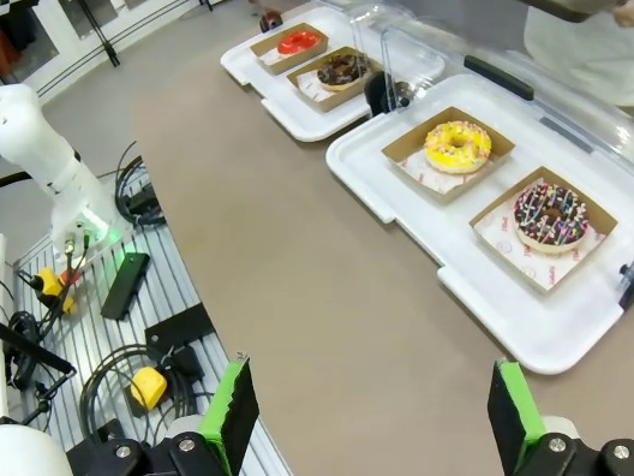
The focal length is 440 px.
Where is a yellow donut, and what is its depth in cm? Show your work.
Location: (459, 146)
Edge pixels: (425, 147), (490, 147)
Size in the image = 490 - 425 = 65 px
Physical size ≈ 9.1 cm
Distance = focal length × physical size / size in the image = 440 × 9.1 / 65 = 61.6 cm
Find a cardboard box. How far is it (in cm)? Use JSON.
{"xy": [544, 271], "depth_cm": 47.6}
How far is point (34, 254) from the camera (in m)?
0.944
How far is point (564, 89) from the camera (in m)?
0.378
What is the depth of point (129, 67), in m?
3.223
